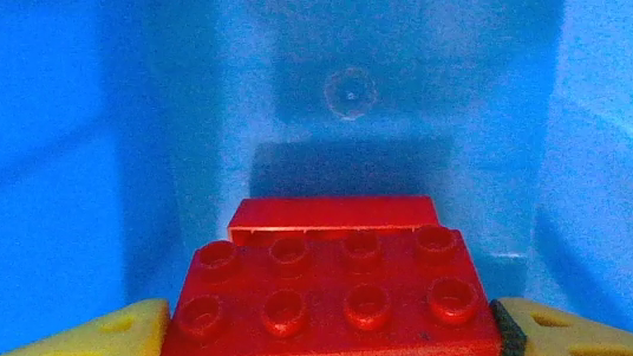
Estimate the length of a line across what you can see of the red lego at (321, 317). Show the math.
Actual size: about 5.7 cm
Endpoints: (170, 326), (487, 308)
Size in pixels = sqrt((487 - 170)^2 + (326 - 308)^2) = 318 px
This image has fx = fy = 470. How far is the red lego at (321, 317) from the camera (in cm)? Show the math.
Depth = focal length * actual size / size in pixels = 470 * 5.7 / 318 = 8.4 cm
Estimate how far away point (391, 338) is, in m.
0.079
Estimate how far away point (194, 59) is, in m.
0.146
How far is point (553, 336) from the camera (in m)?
0.073
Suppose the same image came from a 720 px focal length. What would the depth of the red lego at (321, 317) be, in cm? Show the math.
Depth = focal length * actual size / size in pixels = 720 * 5.7 / 318 = 12.9 cm
